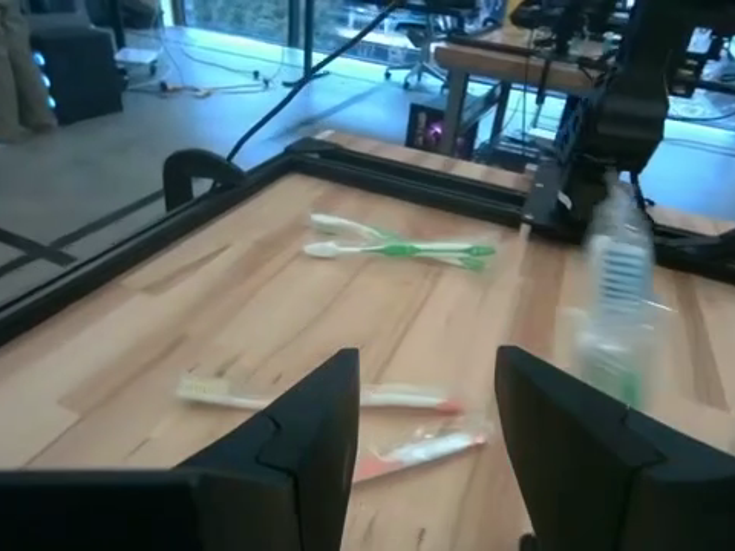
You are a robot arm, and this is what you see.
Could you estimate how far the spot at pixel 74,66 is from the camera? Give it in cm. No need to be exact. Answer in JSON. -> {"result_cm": 303}
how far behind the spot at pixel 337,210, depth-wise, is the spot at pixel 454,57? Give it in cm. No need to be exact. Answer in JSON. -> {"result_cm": 113}
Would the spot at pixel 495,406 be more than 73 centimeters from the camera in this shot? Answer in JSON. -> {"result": false}
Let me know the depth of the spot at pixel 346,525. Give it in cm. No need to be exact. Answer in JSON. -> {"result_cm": 26}
